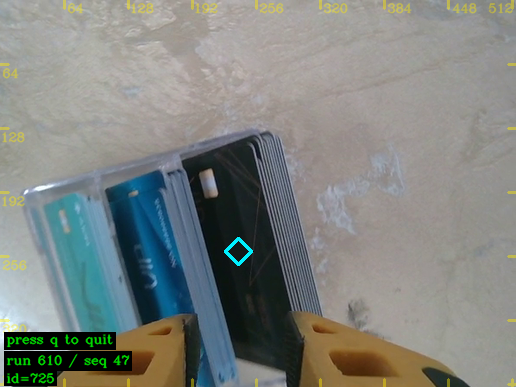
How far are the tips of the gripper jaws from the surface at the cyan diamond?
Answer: about 4.4 cm
